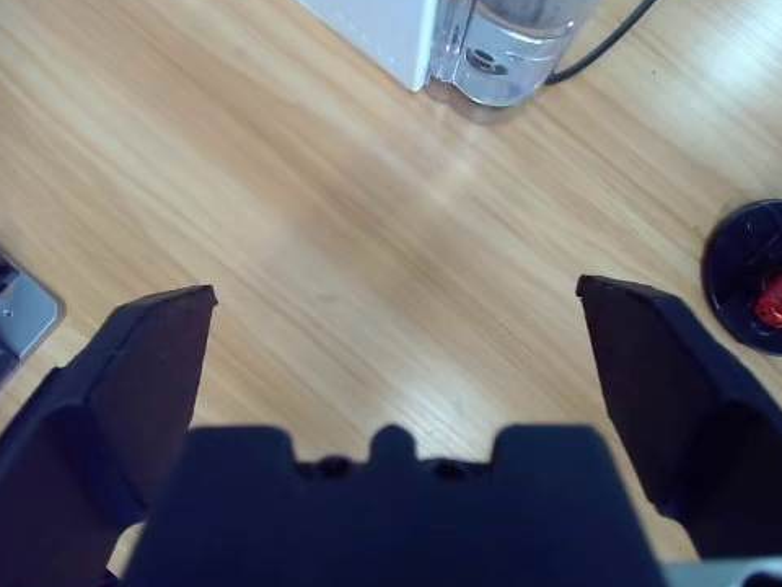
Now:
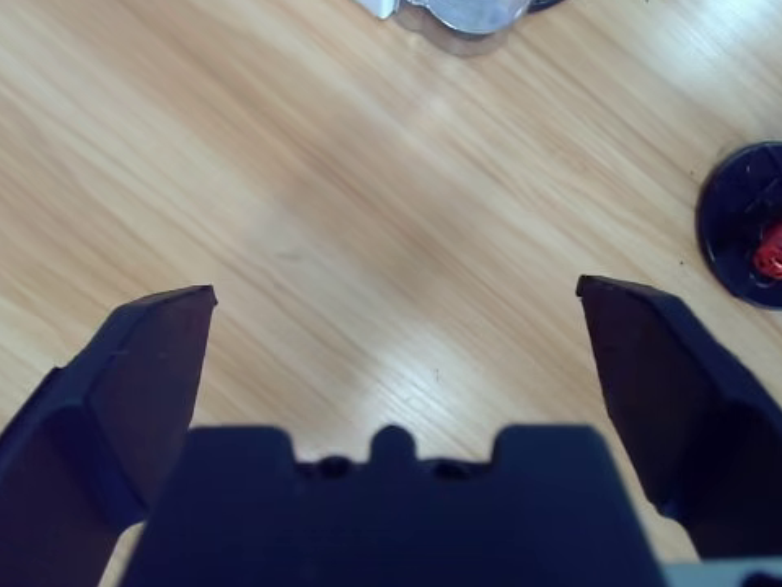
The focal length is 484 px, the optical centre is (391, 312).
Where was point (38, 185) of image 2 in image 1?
[110, 232]
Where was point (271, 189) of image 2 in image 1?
[312, 239]
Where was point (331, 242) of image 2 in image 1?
[364, 286]
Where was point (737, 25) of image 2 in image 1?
[738, 93]
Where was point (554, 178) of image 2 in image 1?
[568, 231]
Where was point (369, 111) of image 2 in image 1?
[400, 171]
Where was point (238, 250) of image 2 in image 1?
[282, 292]
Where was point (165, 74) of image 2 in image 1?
[224, 138]
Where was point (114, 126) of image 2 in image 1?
[178, 182]
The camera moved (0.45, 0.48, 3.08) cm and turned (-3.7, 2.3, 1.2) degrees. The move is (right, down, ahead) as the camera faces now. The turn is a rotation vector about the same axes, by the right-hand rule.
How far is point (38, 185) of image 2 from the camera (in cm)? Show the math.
Same point in image 1: (110, 232)
Lens distortion: small
Without the rotation = (110, 232) rotated by (3.7, -2.3, -1.2) degrees = (78, 203)
Disparity in x = 78 - 38 = 40 px
Pixels from centre = 78 - 391 = -313 px
Depth = (focal length × move right - pixels from centre × move ahead) / disparity = (484 × 0.45 - (-313) × 3.08) / 40 = (217.8 - (-964.04)) / 40 = 1181.84 / 40 = 29.5 cm
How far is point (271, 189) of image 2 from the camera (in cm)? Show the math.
Same point in image 1: (312, 239)
Lens distortion: small
Without the rotation = (312, 239) rotated by (3.7, -2.3, -1.2) degrees = (289, 208)
Disparity in y = 208 - 189 = 19 px
Pixels from centre = 208 - 312 = -104 px
Depth = (focal length × move down - pixels from centre × move ahead) / disparity = (484 × 0.48 - (-104) × 3.08) / 19 = (232.32 - (-320.32)) / 19 = 552.64 / 19 = 29.1 cm
